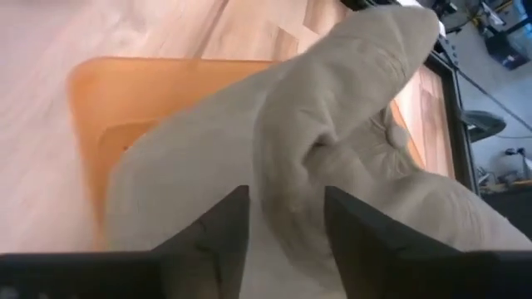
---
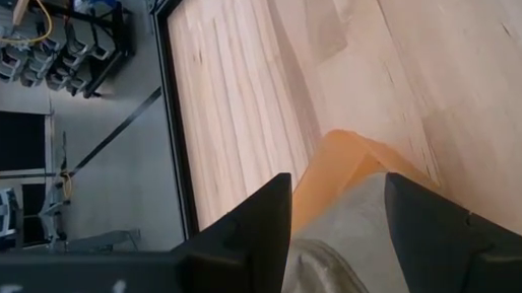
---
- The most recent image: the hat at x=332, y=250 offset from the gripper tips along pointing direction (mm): 94
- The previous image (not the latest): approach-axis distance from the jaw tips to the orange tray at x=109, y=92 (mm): 45
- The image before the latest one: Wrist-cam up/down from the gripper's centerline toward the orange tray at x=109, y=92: up
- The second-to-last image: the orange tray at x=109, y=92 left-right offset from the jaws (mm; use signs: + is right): -92
